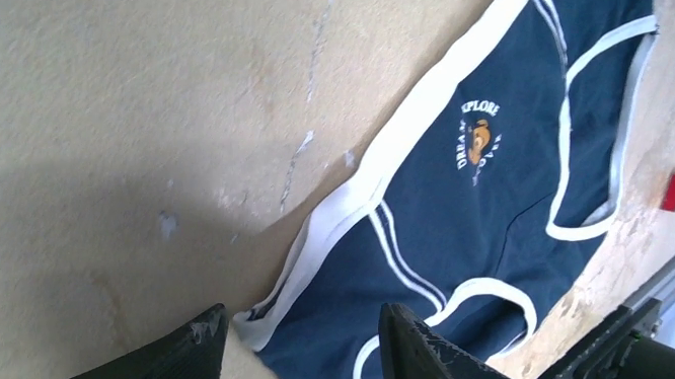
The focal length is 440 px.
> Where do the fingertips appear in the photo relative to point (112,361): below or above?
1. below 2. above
2
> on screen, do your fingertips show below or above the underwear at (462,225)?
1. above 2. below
2
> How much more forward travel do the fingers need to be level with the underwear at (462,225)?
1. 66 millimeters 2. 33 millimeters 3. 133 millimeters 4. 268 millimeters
1
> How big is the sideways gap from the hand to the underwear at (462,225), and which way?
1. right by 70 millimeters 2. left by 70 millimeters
1
